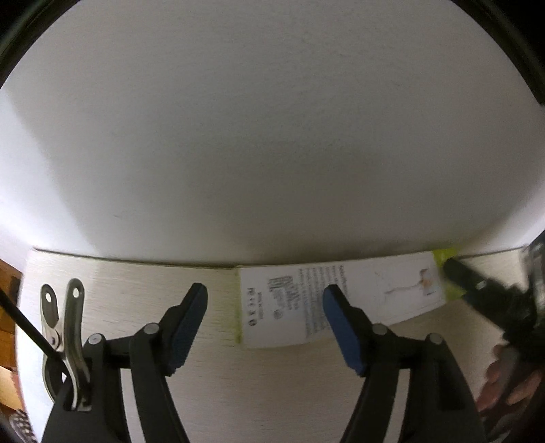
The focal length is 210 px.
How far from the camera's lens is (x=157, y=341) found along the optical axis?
0.204 feet

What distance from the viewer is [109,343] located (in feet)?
0.180

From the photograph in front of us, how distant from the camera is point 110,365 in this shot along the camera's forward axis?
4.8 centimetres
